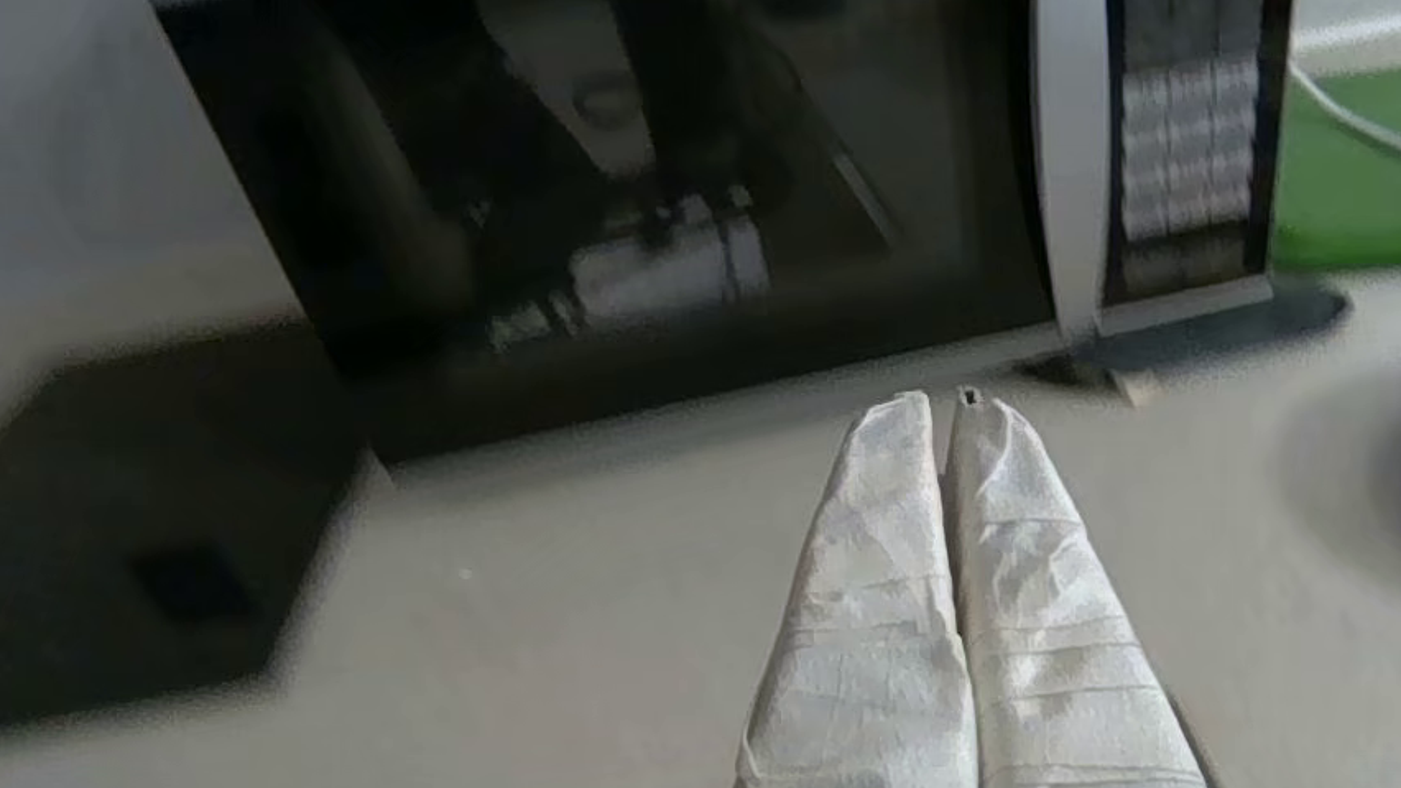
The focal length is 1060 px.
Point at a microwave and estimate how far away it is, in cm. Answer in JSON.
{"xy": [676, 152], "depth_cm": 47.7}
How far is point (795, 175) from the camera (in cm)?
49.0
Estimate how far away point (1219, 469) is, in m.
0.50
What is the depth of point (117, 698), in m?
0.50
